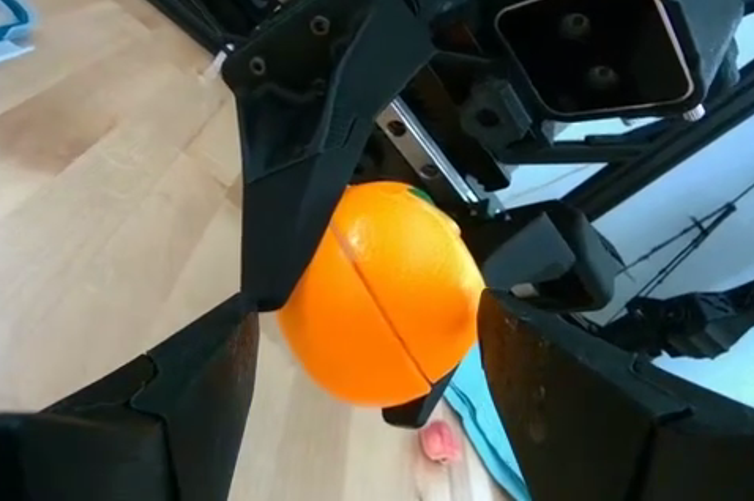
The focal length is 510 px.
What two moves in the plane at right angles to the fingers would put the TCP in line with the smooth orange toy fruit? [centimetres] 0.5 centimeters to the right; 0.4 centimeters down.
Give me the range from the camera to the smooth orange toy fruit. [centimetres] 11.4 centimeters.
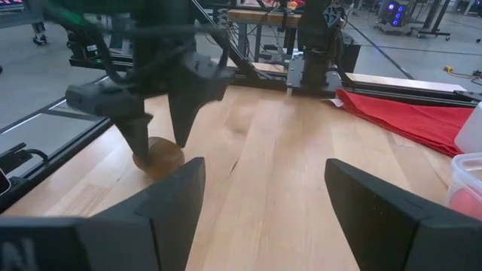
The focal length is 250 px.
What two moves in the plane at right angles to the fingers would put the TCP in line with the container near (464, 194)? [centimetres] 22.8 centimeters to the right; 9.7 centimeters down.
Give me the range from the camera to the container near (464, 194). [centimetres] 25.8 centimeters.
